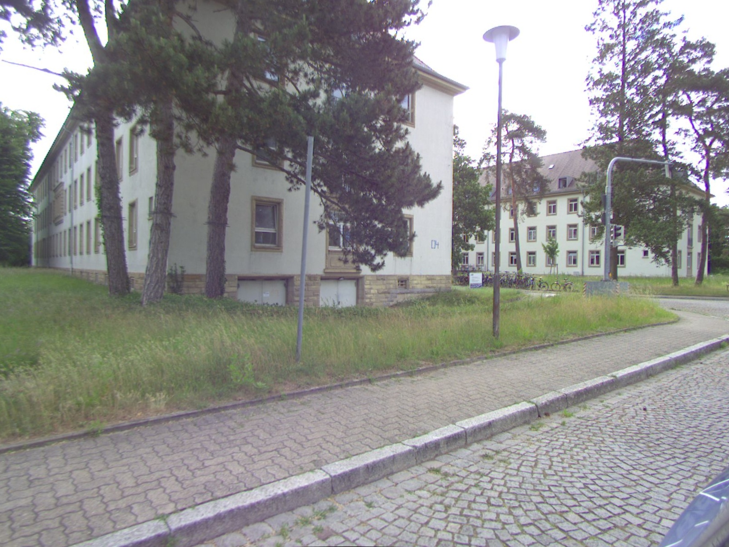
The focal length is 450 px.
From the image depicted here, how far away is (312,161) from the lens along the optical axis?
5501mm

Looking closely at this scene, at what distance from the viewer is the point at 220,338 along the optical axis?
19.9 feet

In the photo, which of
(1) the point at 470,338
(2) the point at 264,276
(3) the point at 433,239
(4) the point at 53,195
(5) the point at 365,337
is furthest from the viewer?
(4) the point at 53,195

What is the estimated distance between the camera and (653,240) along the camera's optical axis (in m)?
29.4

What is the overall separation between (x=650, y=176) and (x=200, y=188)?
96.3 ft

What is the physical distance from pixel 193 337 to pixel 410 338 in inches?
133

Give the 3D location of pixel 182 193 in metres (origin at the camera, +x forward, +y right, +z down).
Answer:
(16.97, -6.96, -2.94)

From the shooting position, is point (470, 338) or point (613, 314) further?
point (613, 314)

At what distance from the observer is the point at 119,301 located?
37.2ft

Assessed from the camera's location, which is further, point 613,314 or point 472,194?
point 472,194

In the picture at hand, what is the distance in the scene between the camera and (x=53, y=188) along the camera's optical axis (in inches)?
1699

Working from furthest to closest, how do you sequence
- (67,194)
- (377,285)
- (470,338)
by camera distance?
(67,194) → (377,285) → (470,338)

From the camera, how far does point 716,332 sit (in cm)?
1059

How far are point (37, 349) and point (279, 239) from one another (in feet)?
48.6

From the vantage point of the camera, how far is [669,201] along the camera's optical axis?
104ft

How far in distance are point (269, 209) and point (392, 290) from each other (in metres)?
7.71

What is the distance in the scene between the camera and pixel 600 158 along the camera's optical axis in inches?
1349

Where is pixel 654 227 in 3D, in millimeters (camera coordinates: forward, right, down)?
(29995, 18780, -2883)

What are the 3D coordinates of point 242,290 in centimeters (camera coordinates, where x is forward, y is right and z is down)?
(1910, -522, 70)

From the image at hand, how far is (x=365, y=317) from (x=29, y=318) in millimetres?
6550

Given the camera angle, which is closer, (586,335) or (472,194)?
(586,335)

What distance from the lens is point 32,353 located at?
5.18m

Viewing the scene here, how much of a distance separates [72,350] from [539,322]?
8.33 metres
